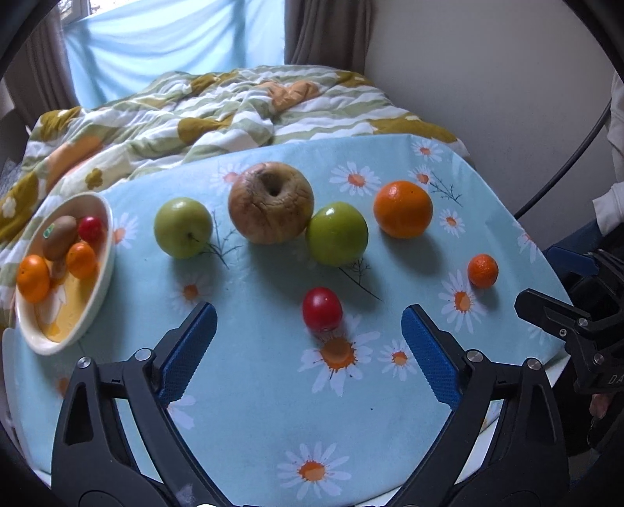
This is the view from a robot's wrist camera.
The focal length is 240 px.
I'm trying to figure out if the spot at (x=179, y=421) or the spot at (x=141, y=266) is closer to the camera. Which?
spot at (x=179, y=421)
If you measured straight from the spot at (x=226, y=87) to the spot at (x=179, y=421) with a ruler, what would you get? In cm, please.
103.1
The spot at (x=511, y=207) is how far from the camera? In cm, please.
56.6
